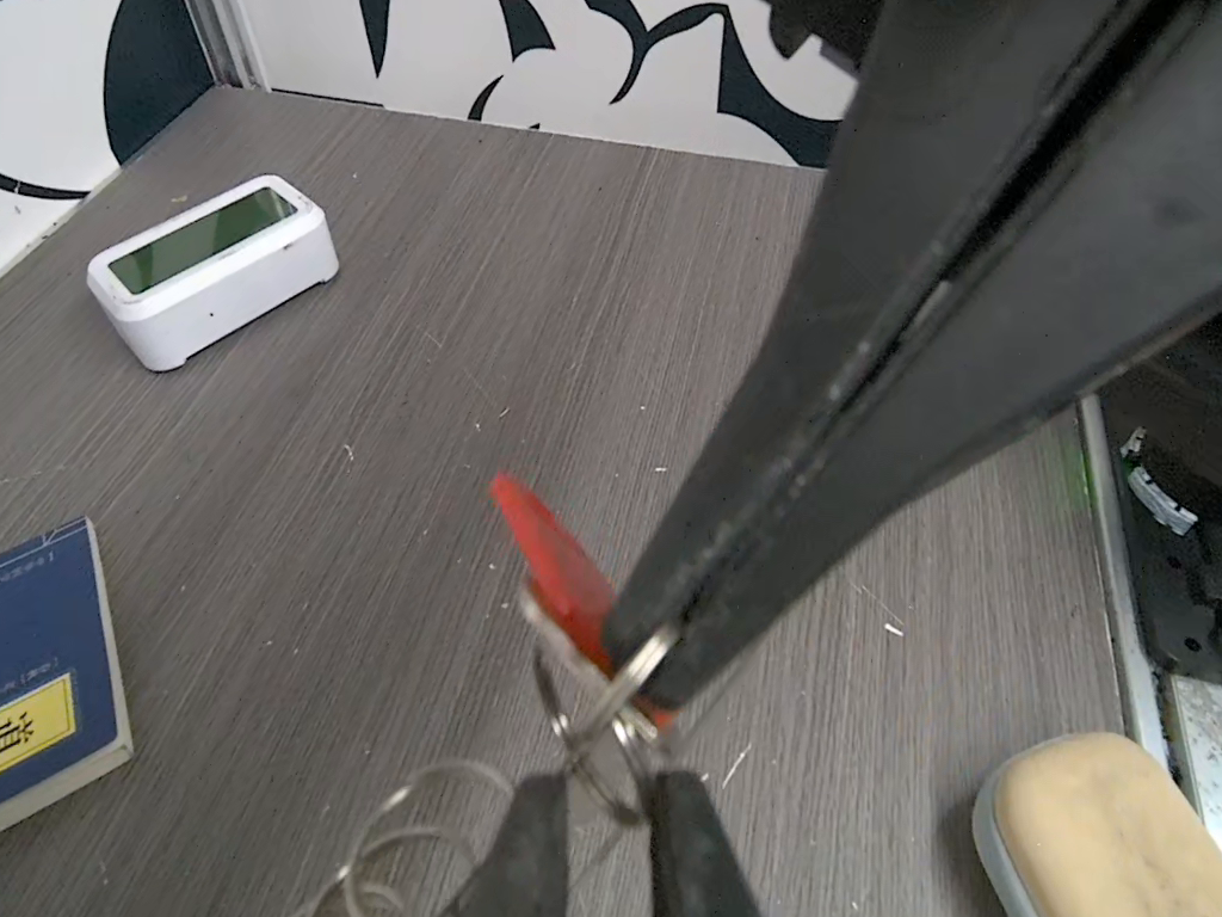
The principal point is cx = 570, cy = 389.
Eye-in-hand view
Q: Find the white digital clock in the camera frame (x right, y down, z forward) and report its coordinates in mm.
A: -248, -47, 477
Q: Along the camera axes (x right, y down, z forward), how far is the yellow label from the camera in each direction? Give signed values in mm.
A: -246, 144, 338
